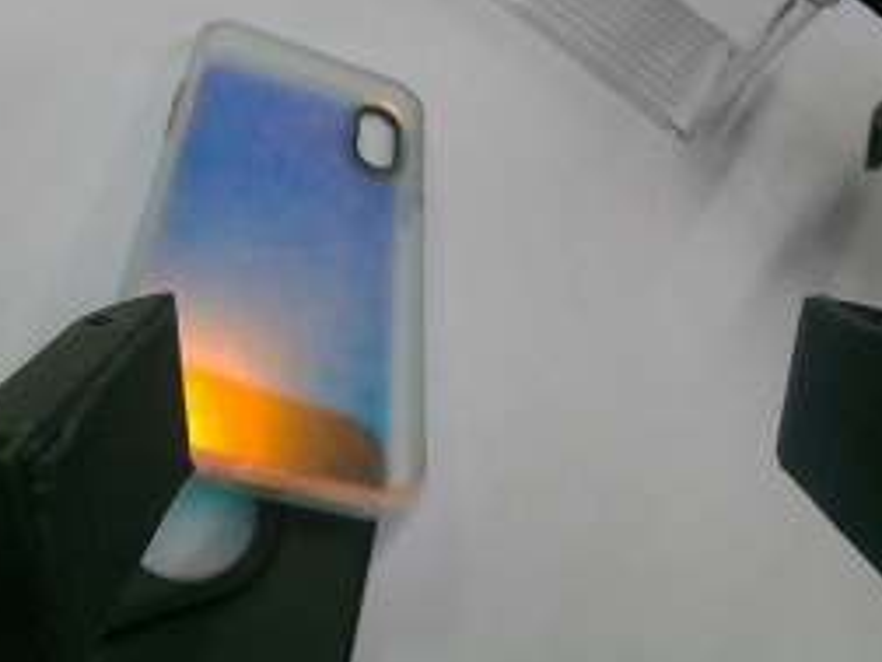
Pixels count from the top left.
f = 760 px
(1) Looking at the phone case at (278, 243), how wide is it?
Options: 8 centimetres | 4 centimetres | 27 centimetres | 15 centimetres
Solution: 8 centimetres
